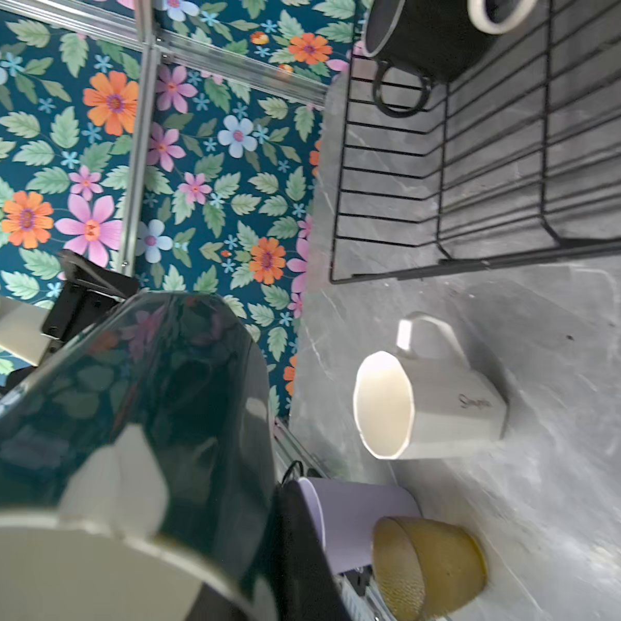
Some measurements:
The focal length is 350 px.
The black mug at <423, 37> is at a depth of 13 in.
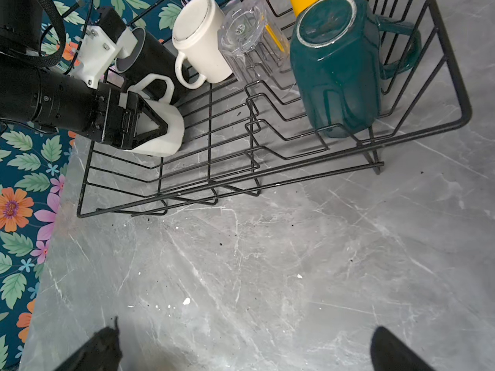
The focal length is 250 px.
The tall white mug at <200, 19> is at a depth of 14 in.
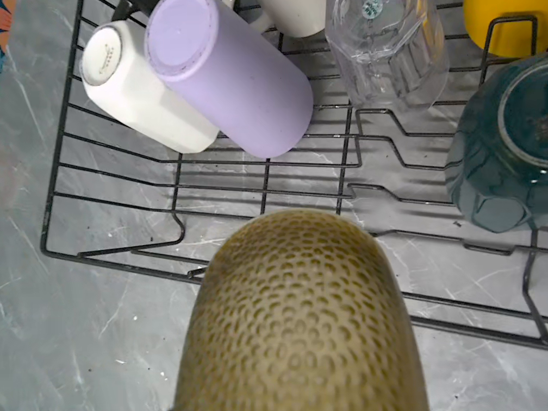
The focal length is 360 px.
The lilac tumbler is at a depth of 9 in.
